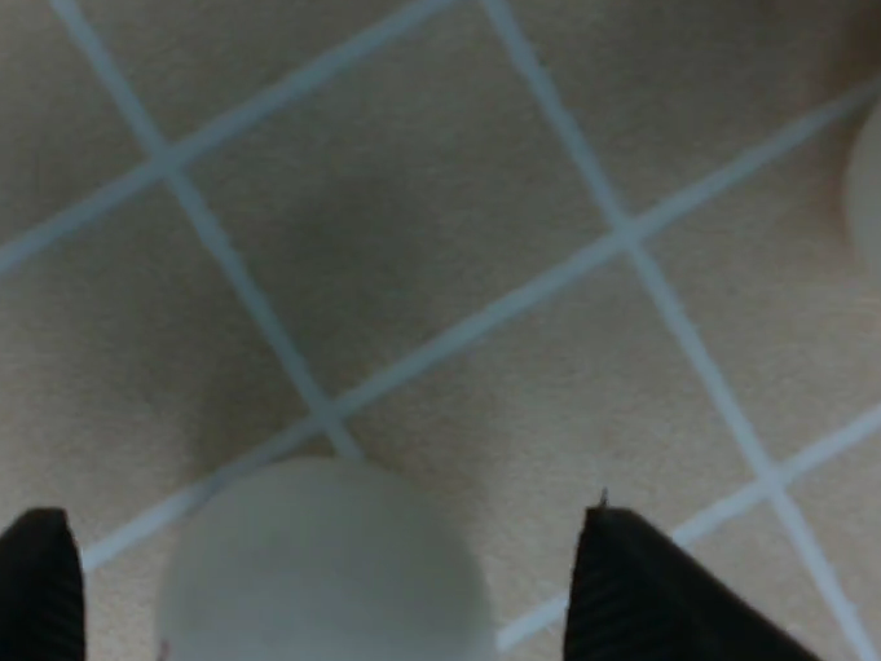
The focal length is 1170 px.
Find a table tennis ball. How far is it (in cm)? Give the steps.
Location: (326, 635)
Endpoints: (158, 606), (488, 606)
Size in the image = 488 - 158 = 330 px
Actual size: about 3.7 cm
Depth = focal length * actual size / size in the image = 1170 * 3.7 / 330 = 13.1 cm
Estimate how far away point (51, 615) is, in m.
0.10
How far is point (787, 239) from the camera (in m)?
0.16
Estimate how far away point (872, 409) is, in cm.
16.2
